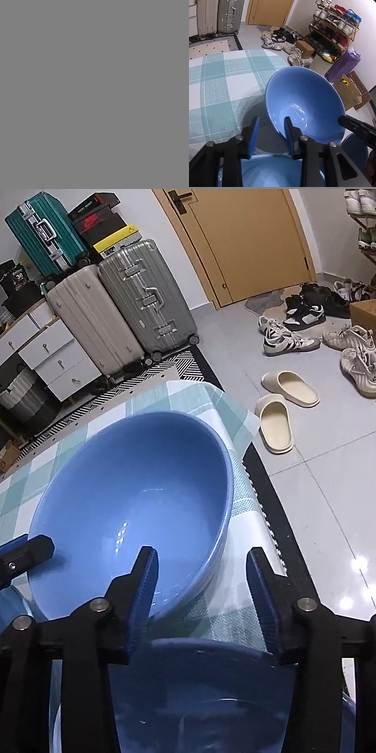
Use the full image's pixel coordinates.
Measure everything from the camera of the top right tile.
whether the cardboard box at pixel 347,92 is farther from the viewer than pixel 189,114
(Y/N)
Y

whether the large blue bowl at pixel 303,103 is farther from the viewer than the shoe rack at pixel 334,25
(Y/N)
N

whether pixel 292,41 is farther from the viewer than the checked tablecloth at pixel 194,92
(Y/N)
Y

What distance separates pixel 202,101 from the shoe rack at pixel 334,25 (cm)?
The distance is about 167 centimeters.

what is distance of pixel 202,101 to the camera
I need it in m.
The camera is 0.17 meters from pixel 202,101.

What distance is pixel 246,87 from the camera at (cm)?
It's about 23 centimeters away.

